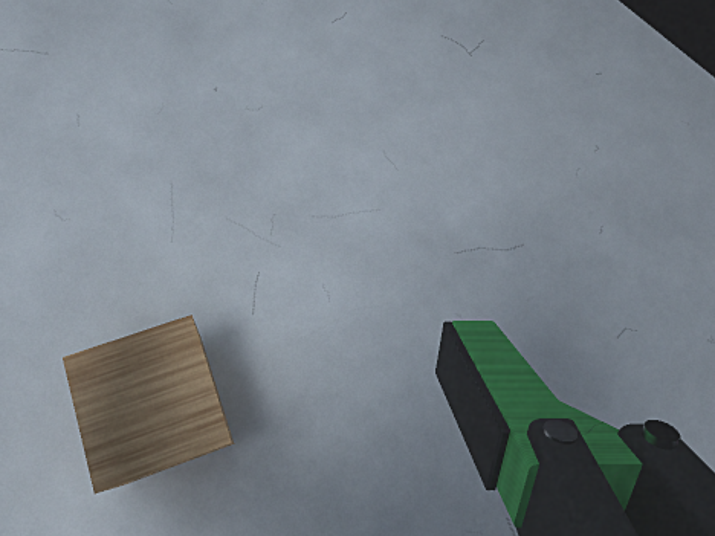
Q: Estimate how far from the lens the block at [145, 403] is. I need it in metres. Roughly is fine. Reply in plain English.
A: The camera is separated from the block at [145, 403] by 0.17 metres.
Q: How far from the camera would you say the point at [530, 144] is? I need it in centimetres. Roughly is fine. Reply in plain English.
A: In camera coordinates, the point at [530, 144] has a depth of 28 centimetres.
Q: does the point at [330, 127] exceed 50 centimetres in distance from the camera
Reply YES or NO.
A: NO
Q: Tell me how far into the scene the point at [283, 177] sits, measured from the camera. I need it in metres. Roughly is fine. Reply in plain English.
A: The z-distance from the camera to the point at [283, 177] is 0.25 metres.
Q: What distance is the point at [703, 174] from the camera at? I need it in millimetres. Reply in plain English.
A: From the viewpoint of this photo, the point at [703, 174] is 288 millimetres away.
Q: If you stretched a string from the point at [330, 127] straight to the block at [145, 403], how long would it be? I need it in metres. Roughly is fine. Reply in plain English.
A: The distance separating the point at [330, 127] and the block at [145, 403] is roughly 0.15 metres.
